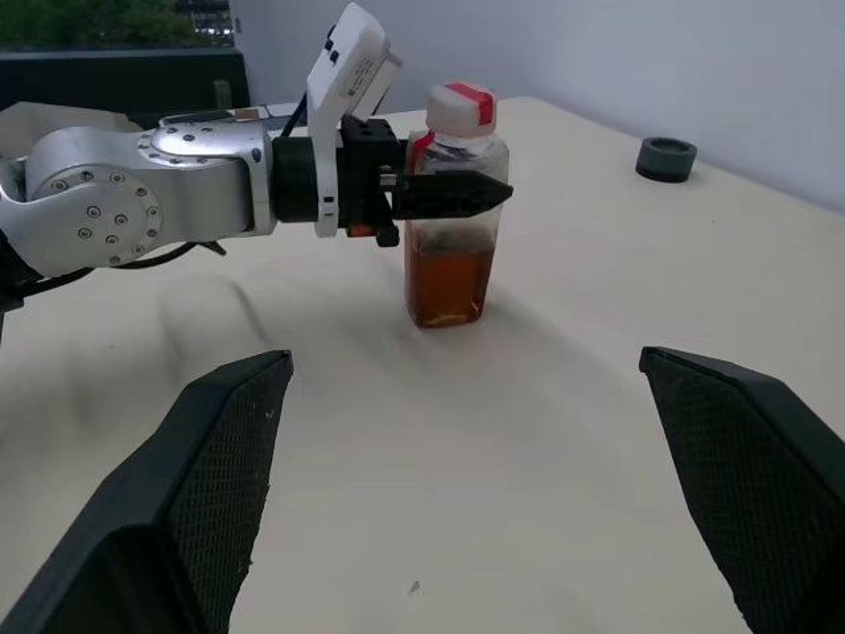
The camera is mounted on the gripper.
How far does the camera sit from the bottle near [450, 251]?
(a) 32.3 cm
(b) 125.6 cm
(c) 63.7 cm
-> a
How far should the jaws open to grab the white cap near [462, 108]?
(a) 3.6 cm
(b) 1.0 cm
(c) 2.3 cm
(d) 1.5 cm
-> a
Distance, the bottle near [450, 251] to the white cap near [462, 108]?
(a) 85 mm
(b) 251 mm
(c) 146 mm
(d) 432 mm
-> a
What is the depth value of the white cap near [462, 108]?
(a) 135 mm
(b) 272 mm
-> b
